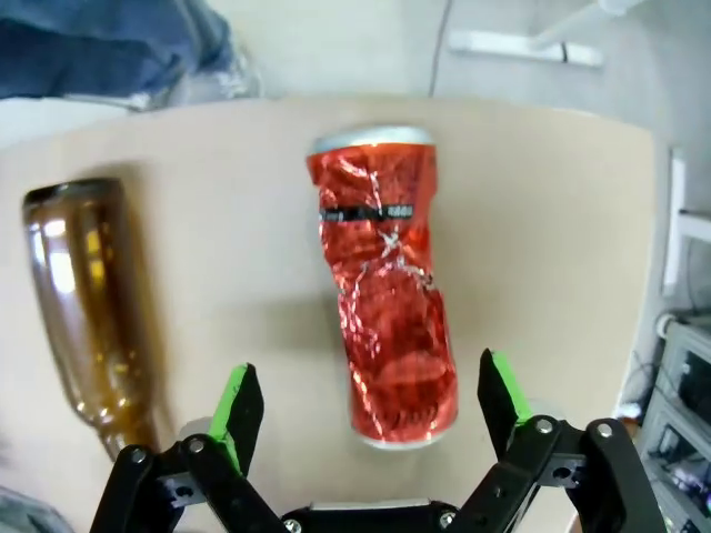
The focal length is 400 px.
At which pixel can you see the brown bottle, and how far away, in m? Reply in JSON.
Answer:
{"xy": [89, 301], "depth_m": 0.149}

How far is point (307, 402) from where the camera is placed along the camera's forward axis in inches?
7.82

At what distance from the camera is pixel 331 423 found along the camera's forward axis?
0.663ft

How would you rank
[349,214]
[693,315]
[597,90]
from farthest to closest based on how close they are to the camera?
1. [693,315]
2. [597,90]
3. [349,214]

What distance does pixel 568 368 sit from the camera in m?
0.200

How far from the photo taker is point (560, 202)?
17.9 cm

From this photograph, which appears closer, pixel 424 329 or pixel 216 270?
pixel 424 329

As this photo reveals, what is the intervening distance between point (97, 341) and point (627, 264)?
26.9 cm

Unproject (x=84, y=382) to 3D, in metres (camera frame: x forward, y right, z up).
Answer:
(0.154, -0.130, -0.051)

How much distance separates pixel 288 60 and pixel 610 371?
1001 mm

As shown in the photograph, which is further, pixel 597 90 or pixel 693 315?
pixel 693 315

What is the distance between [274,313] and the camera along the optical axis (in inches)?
7.38

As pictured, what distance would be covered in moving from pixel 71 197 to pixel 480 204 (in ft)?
0.597

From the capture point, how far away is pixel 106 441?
167 mm

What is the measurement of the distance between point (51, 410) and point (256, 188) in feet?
0.668

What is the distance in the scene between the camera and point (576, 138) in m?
0.172

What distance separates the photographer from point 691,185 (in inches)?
39.25

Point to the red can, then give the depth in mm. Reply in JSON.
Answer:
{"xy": [383, 301], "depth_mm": 141}

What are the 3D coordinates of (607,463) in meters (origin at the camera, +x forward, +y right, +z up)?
(0.076, 0.059, -0.045)
